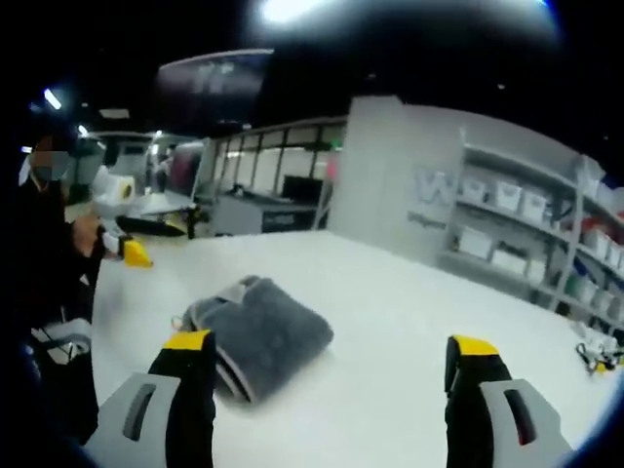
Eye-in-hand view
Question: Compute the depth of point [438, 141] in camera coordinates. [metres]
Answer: 2.18 meters

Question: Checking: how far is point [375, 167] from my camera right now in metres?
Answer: 2.68 meters

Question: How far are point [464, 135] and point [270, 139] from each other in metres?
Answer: 4.28 meters

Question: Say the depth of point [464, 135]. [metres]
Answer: 1.50 meters

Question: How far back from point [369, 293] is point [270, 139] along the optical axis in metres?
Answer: 3.92 meters

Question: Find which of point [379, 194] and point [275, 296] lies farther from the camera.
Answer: point [379, 194]

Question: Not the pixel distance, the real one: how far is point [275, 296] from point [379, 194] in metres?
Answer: 2.65 meters

